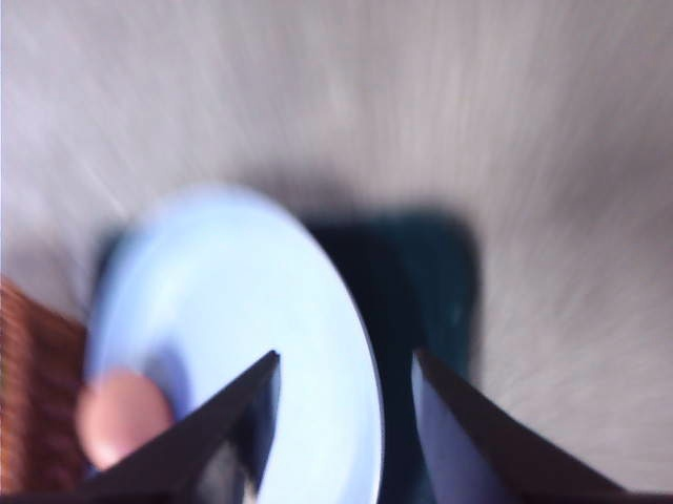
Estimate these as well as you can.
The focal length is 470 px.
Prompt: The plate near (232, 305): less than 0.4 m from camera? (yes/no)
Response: Yes

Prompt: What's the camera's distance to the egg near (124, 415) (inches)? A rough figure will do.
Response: It's roughly 9 in from the lens.

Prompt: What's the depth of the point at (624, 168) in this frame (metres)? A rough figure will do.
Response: 0.16 m or so.

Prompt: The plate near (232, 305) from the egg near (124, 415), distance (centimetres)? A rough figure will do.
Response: My estimate is 8 cm.

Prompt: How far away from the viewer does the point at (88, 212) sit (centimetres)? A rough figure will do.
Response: 34 cm from the camera.

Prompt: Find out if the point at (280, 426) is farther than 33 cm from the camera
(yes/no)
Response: No

